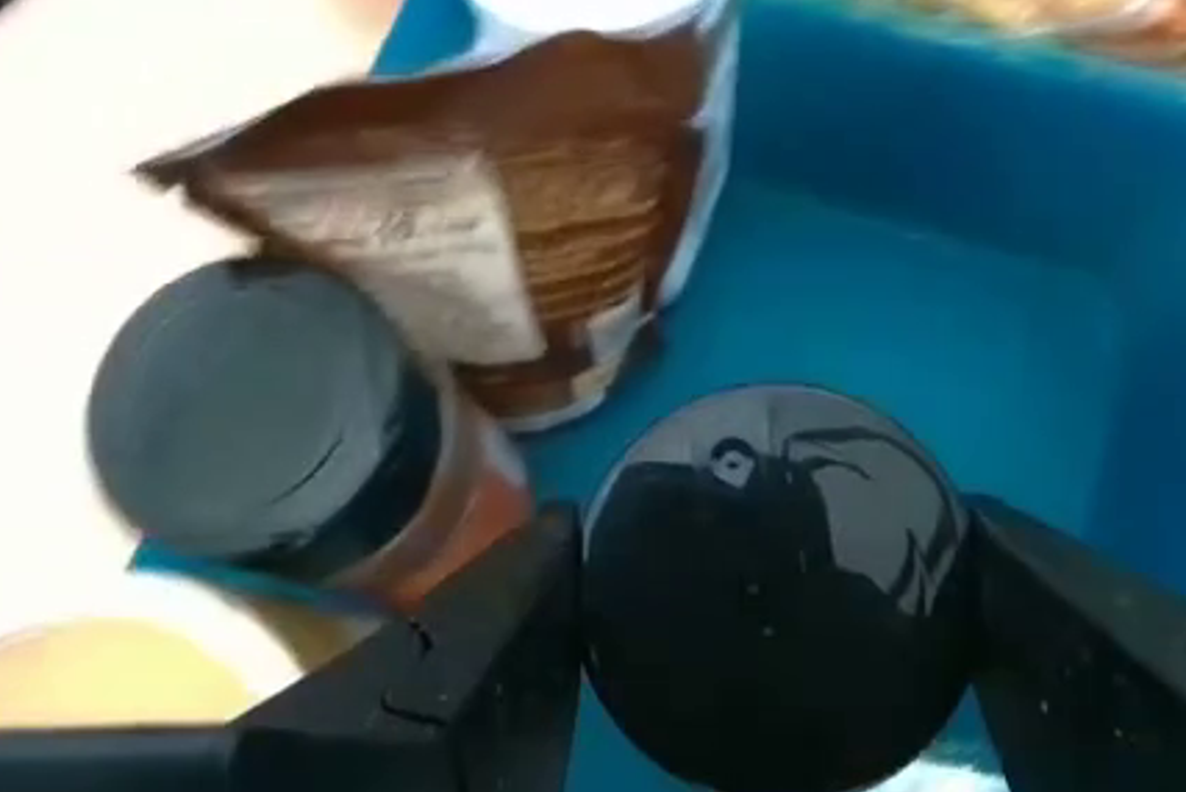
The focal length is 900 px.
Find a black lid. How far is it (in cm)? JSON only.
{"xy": [776, 584], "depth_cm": 8.9}
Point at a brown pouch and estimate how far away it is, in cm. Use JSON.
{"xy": [481, 184], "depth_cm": 13.3}
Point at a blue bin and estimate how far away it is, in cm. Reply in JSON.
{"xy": [1012, 254], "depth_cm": 23.2}
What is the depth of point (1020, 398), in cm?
22.4
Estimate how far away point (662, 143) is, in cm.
13.0
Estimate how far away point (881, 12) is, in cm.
18.4
